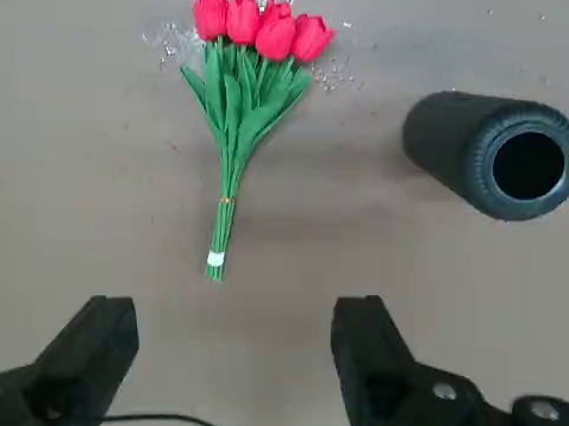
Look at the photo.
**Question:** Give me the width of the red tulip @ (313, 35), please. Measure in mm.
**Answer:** 34 millimetres

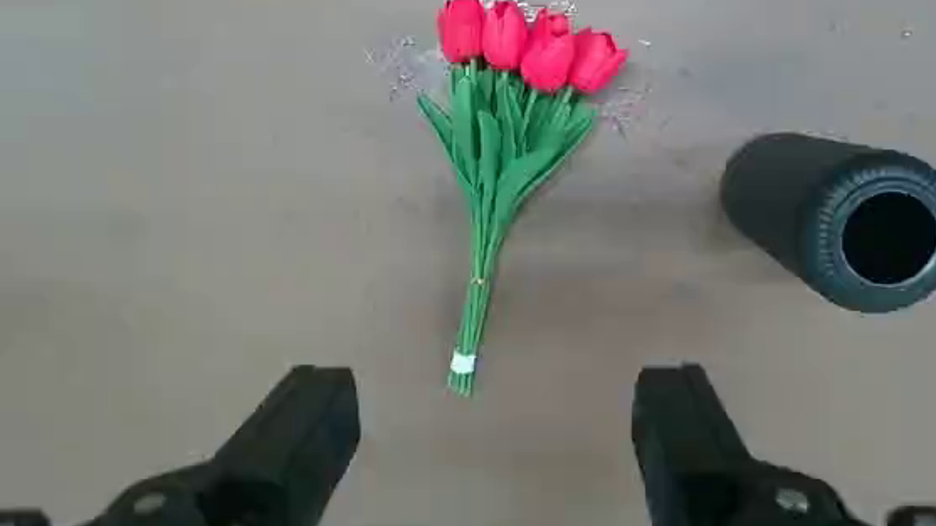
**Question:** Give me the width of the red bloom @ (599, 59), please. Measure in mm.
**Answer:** 36 millimetres

